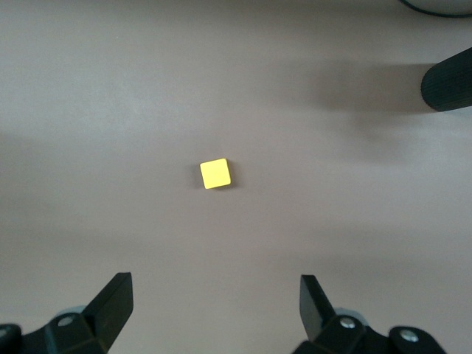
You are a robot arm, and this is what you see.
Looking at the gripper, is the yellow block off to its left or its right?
left

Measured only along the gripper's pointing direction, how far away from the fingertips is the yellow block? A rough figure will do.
approx. 386 millimeters

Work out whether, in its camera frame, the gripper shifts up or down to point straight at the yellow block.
up

